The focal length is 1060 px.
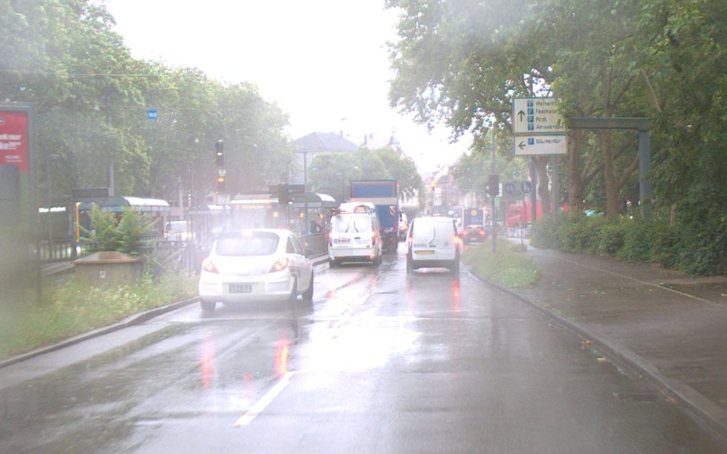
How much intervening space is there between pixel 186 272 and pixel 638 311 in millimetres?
9119

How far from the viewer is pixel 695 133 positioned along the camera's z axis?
26.6 metres

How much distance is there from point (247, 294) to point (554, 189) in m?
41.2

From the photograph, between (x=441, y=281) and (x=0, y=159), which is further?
(x=441, y=281)

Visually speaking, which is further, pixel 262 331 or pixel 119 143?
pixel 119 143

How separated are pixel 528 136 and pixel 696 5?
47.7 ft

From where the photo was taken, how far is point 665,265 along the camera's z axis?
29.4 meters

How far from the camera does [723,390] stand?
30.1ft

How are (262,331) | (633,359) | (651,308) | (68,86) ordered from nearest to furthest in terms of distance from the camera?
1. (633,359)
2. (651,308)
3. (262,331)
4. (68,86)

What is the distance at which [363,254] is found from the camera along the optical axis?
41374 mm

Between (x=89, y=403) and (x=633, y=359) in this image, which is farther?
(x=633, y=359)

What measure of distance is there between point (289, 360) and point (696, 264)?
1207 cm

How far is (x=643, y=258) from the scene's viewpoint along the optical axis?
33.0 m

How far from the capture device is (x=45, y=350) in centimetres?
1349

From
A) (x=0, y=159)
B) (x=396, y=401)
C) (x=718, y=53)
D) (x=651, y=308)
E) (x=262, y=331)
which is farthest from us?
(x=718, y=53)

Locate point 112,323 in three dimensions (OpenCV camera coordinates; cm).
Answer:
(-378, 139, 1654)

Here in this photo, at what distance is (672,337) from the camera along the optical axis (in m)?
13.3

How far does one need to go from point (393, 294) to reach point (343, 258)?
54.4ft

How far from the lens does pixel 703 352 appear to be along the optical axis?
11643 millimetres

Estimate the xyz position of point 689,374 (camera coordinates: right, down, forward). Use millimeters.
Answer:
(3259, 1408, 10359)

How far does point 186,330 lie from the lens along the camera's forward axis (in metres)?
21.0

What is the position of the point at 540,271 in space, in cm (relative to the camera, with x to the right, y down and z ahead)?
(498, 119, 2969)

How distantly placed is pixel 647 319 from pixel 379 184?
42.5 metres
